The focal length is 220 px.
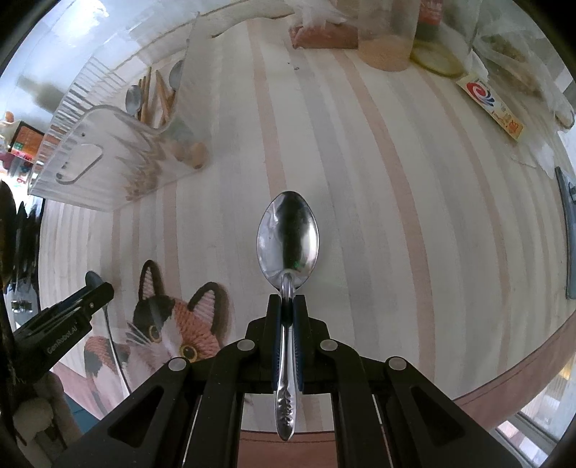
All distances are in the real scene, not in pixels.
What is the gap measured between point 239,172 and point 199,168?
0.123 feet

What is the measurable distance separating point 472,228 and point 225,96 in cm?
24.0

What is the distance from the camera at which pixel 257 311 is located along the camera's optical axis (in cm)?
14.4

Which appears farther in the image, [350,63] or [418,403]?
[350,63]

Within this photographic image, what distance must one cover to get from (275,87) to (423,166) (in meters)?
0.142

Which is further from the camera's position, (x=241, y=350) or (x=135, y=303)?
(x=135, y=303)

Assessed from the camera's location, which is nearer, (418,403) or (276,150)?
(418,403)

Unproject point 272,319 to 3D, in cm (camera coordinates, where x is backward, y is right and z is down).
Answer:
(-8.7, -0.7, 3.1)

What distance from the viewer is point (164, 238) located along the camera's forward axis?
0.536ft

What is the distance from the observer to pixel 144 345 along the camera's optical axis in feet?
0.504

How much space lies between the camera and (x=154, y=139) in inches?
4.38

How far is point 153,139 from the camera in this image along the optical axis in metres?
0.110

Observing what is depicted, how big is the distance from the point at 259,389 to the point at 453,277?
143mm

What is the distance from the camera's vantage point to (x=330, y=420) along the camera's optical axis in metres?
0.124

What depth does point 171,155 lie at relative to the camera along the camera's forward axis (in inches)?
5.43

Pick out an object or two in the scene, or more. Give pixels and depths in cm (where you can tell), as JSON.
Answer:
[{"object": "clear plastic utensil holder", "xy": [108, 158]}, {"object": "oval spoon", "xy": [288, 239], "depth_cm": 11.5}, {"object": "small carton", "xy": [493, 104]}, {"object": "striped cloth", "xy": [360, 180], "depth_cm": 14.4}]

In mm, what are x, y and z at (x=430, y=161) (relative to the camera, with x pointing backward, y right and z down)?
(-137, 108, -62)

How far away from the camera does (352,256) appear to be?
0.139 meters
